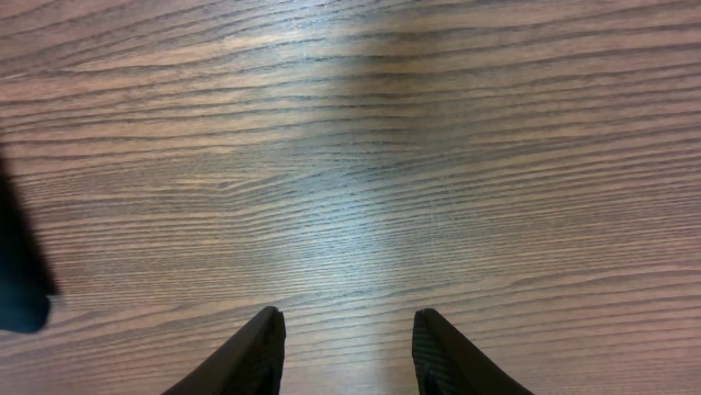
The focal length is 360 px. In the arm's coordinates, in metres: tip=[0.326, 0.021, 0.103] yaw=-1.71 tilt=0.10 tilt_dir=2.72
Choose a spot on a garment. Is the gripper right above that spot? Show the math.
Garment: at (16, 273)
Going straight down, the gripper lands at: (354, 155)
Gap right in the image ≈ -0.230 m
Gap up in the image ≈ -0.089 m
Image right, in the arm's axes = (cos(yaw), sin(yaw)) = (cos(-1.71), sin(-1.71)) = (-0.139, -0.990)
Image up, in the arm's axes = (-sin(yaw), cos(yaw)) = (0.990, -0.139)
Move = gap right × image right + gap up × image up = -0.230 × (-0.139, -0.990) + (-0.089) × (0.990, -0.139) = (-0.056, 0.240) m
New position = tip + move = (0.326, 0.021) + (-0.056, 0.240) = (0.270, 0.261) m
Length of the move = √((-0.056)² + 0.240²) = 0.246 m
Lined up (within 0.02 m)? 0.246 ≥ 0.02, so no
